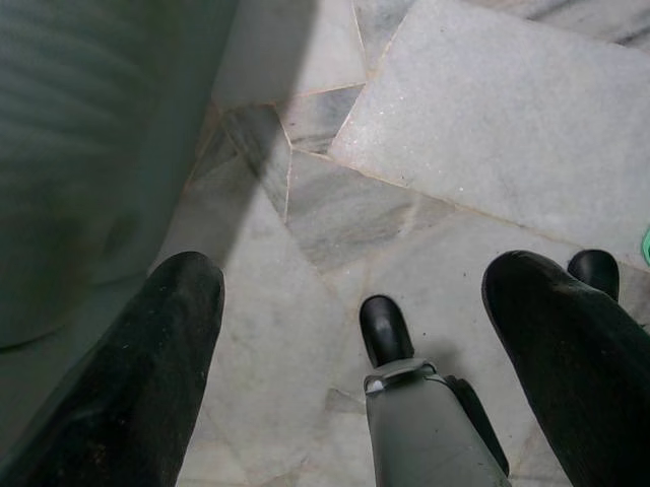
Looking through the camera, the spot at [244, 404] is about 69 centimetres away.
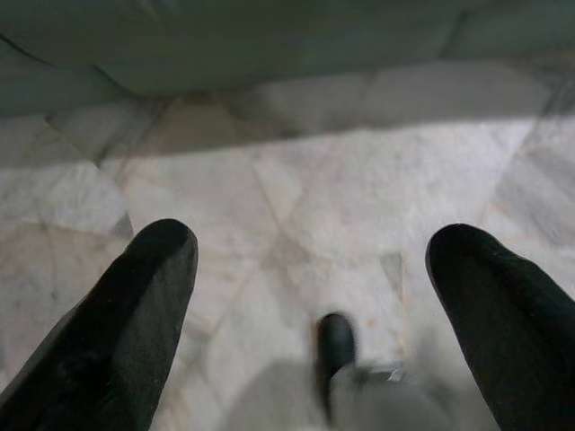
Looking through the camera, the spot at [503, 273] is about 8 centimetres away.
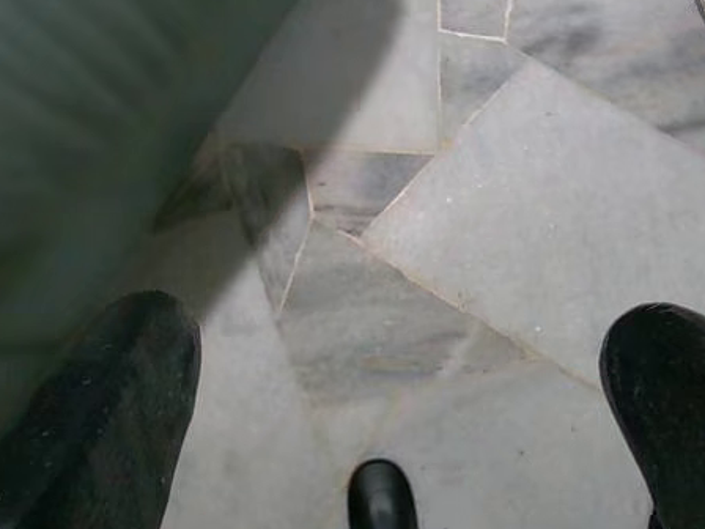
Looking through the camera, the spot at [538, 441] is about 67 centimetres away.
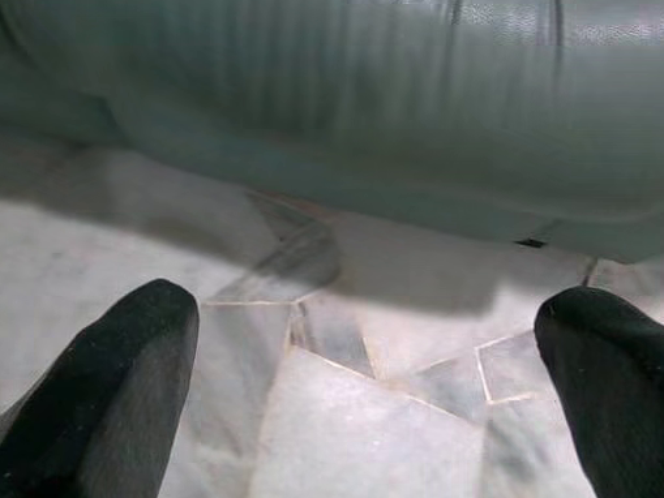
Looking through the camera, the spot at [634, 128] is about 40 centimetres away.
